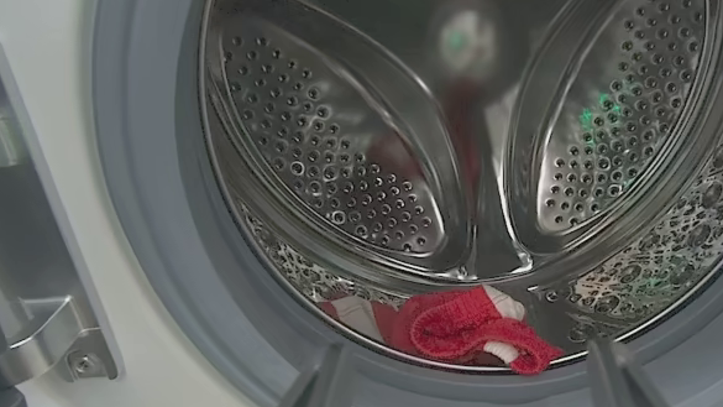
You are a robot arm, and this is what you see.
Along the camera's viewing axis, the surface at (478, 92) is 54.4 cm out.
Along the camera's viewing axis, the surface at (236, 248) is 27.3 cm out.
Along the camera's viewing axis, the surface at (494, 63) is 52.5 cm out.
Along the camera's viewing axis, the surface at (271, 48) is 53.9 cm out.
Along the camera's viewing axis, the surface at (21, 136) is 21.5 cm out.
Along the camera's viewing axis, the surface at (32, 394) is 25.7 cm out.
